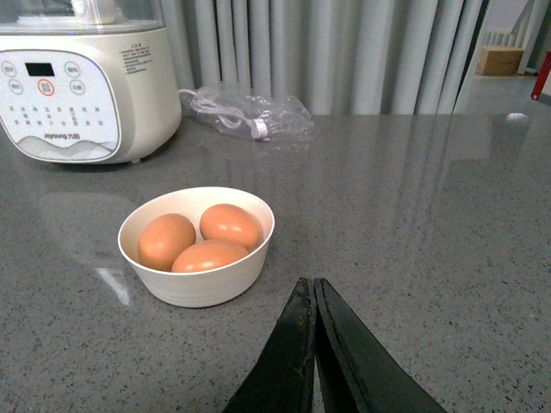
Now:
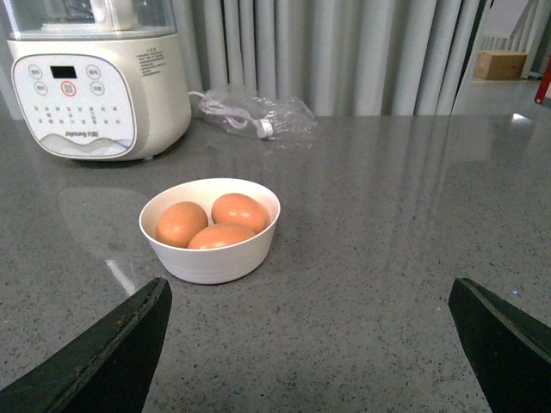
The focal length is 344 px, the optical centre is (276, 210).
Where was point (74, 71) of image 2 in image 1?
[51, 69]
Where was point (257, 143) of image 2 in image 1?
[252, 144]
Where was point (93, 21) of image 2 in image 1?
[73, 13]
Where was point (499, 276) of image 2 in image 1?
[514, 296]
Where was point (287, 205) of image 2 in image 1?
[282, 214]
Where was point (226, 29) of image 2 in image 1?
[219, 23]
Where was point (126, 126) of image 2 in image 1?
[110, 128]
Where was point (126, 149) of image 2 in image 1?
[110, 152]
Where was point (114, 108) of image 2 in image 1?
[96, 109]
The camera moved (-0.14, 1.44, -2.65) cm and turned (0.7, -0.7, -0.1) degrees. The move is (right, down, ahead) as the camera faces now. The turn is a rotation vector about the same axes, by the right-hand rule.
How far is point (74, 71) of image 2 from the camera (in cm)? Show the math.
In image 1: (51, 69)
Lens distortion: small
With the camera's turn undone = (51, 69) rotated by (-0.7, 0.7, 0.1) degrees = (58, 75)
Shift in x = 58 − 74 = -16 px
Pixels from centre = 58 − 276 = -218 px
Depth = (focal length × move right − pixels from centre × move ahead) / shift = (344 × (-0.14) − (-218) × (-2.65)) / (-16) = (-48.16 − 577.7) / (-16) = -625.86 / (-16) = 39.1 cm
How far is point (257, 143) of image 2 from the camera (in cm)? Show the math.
In image 1: (252, 144)
Lens distortion: small
With the camera's turn undone = (252, 144) rotated by (-0.7, 0.7, 0.1) degrees = (256, 148)
Shift in y = 148 − 143 = 5 px, too small to triangulate
Depth by eye ≈ 56.7 cm
